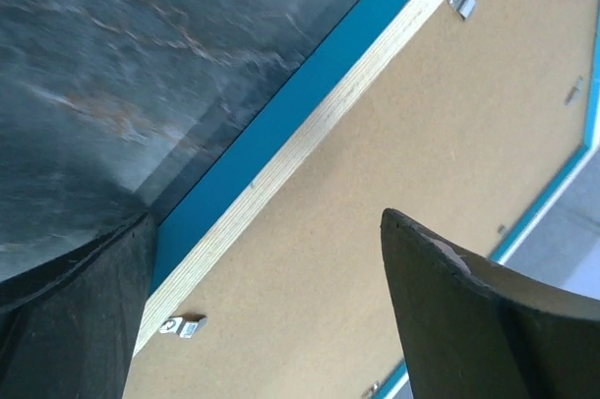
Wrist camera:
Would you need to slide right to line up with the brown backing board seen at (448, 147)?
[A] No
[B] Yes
B

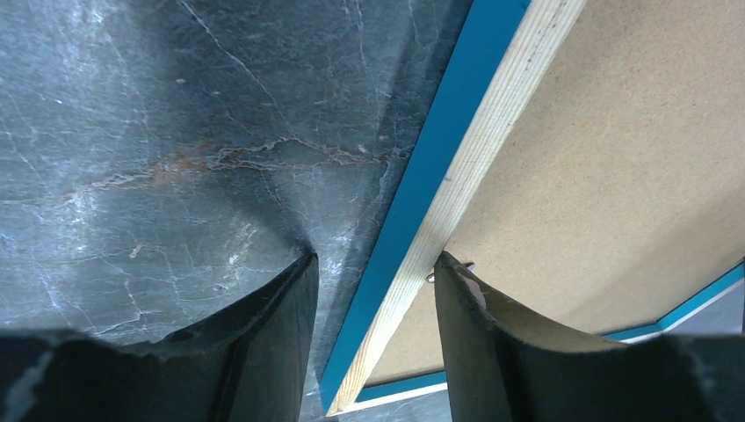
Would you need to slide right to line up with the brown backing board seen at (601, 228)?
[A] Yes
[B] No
A

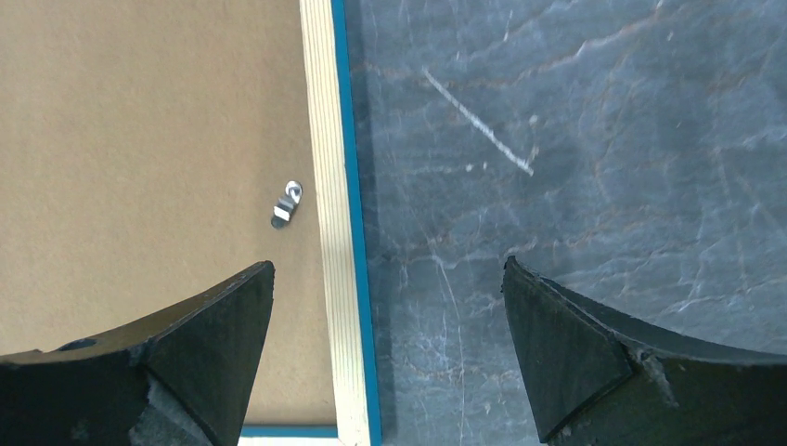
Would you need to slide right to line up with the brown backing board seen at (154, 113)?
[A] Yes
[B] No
B

